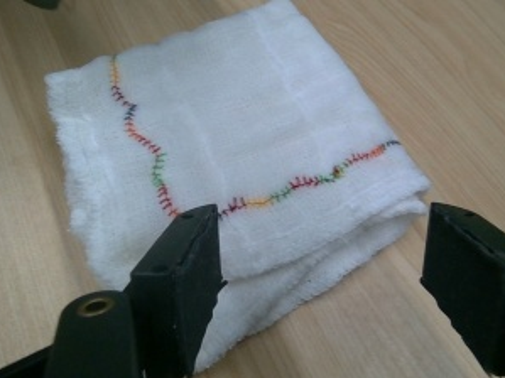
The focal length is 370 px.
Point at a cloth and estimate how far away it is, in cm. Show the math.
Position in the image: (225, 117)
Edge pixels: (85, 249), (352, 75)
Size in pixels = sqrt((352 - 85)**2 + (249 - 75)**2) = 319 px
True size ~ 14.0 cm
Depth = focal length * true size / size in pixels = 370 * 14.0 / 319 = 16.2 cm
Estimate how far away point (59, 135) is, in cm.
14.0
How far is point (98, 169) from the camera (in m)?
0.135
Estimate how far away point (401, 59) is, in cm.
24.8
